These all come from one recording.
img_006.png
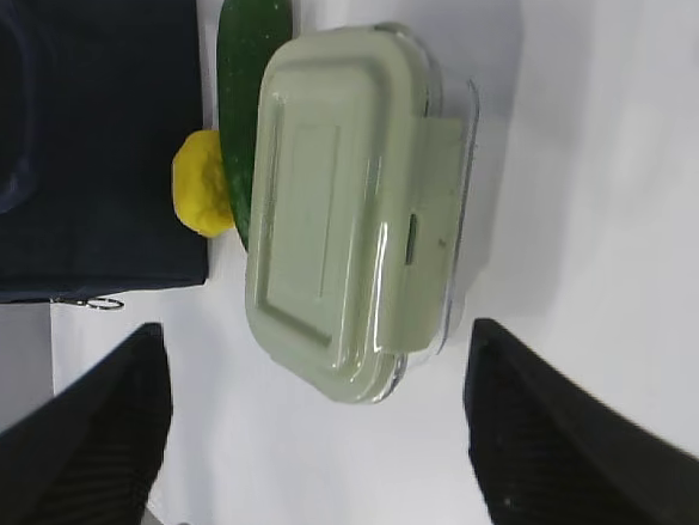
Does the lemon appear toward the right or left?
left

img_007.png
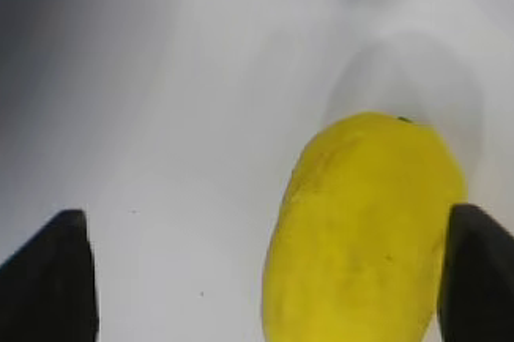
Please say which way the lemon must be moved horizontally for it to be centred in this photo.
left

